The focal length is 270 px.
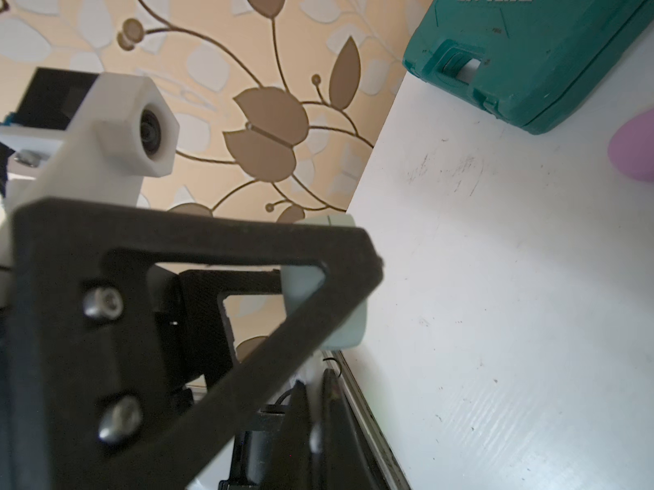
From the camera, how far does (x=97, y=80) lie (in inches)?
4.50

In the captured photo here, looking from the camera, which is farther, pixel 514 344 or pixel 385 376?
pixel 385 376

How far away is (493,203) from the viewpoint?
0.899 ft

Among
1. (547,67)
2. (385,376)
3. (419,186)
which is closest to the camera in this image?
(547,67)

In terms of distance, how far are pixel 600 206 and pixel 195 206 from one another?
0.51 m

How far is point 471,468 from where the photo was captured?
23.3cm

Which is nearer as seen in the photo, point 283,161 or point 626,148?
point 626,148

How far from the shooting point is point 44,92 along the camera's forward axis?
114 millimetres

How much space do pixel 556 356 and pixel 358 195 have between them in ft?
1.13

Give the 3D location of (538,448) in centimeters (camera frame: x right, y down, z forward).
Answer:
(14.6, 13.2, 20.1)

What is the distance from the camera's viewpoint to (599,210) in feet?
0.67

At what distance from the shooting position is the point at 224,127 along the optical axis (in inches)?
17.74

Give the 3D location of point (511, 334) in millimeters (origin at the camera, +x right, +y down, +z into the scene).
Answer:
(149, 68, 233)

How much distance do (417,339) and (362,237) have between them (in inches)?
10.21

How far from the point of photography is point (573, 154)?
228 mm

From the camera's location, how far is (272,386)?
0.208ft

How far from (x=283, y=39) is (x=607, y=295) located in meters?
0.49

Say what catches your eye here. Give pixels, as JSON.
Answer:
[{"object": "case", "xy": [352, 328]}]
